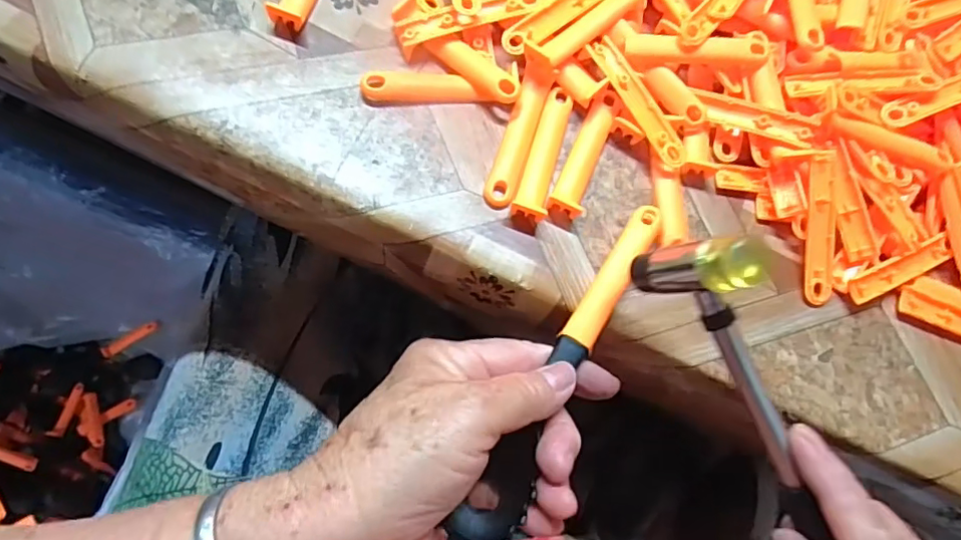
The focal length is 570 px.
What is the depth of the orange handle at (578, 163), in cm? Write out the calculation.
Edge pixels: (610, 91), (561, 213)
Physical size: about 6.6 cm
Apparent size = sqrt((610 - 561)^2 + (213 - 91)^2) = 131 px
Depth = focal length * physical size / apparent size = 570 * 6.6 / 131 = 28.7 cm
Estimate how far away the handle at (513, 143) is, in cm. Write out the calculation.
Edge pixels: (543, 62), (493, 208)
Physical size: about 7.6 cm
Apparent size = sqrt((543 - 493)^2 + (208 - 62)^2) = 154 px
Depth = focal length * physical size / apparent size = 570 * 7.6 / 154 = 28.1 cm
